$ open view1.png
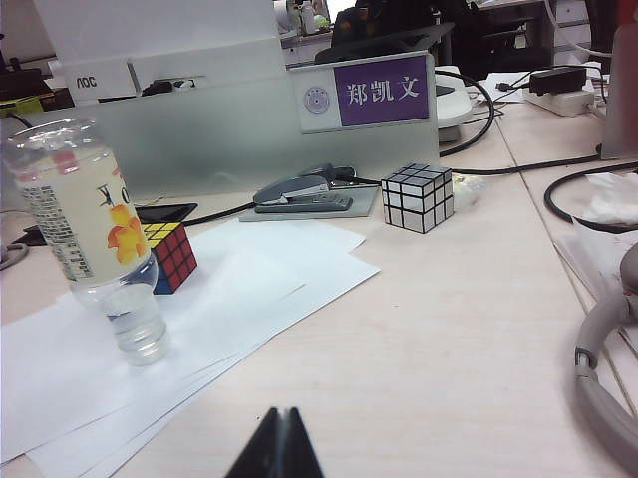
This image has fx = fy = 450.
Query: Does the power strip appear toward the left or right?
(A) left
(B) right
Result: B
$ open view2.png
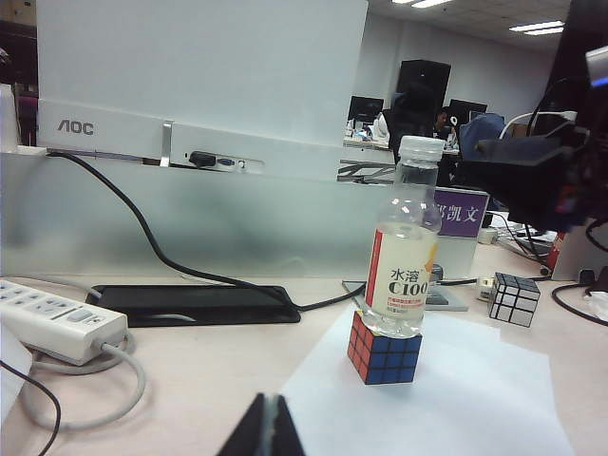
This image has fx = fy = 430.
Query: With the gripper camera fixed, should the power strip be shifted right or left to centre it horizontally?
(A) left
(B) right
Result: B
